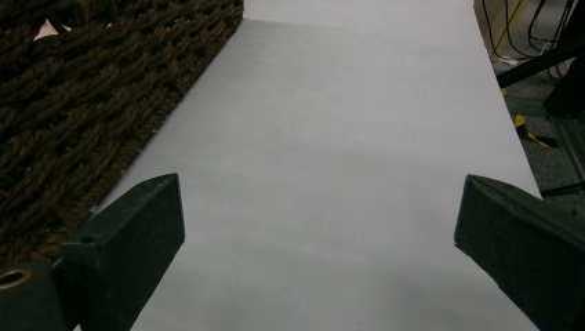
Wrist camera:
The basket wall at (84, 104) sits 18cm from the camera.
The z-distance from the camera to the spot at (323, 97) is 26cm.
Between the spot at (280, 195) and the spot at (478, 290), the one that lies farther from the camera is the spot at (280, 195).
The range from the camera to the spot at (483, 308) is 15cm.
Of the spot at (178, 221) and the spot at (516, 42), nearest the camera position is the spot at (178, 221).
